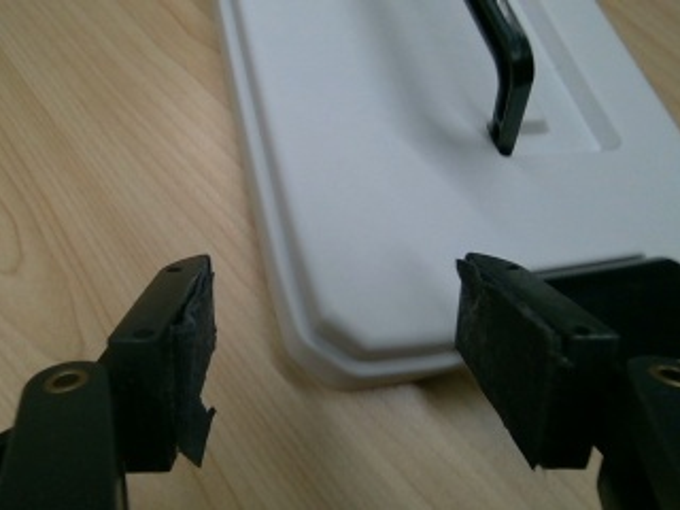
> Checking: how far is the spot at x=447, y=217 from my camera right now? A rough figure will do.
6 inches
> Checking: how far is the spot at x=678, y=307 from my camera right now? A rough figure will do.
6 inches
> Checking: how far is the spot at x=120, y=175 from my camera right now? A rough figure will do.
6 inches
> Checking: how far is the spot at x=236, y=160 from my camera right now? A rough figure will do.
7 inches
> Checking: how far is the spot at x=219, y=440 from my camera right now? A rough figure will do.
5 inches
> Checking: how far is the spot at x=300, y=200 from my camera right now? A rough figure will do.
6 inches
